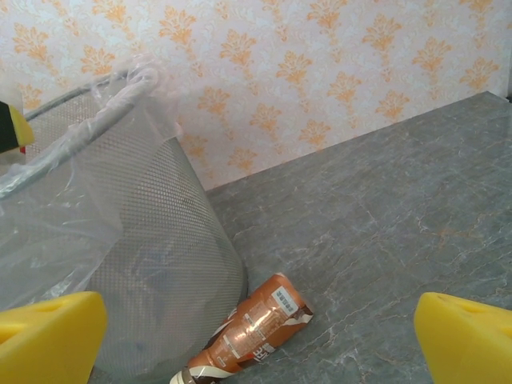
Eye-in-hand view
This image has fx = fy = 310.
> xyz of the brown bottle relative to the camera, in centimetres, axes x right, y down, z forward.
(-0.4, 13.4, 31.0)
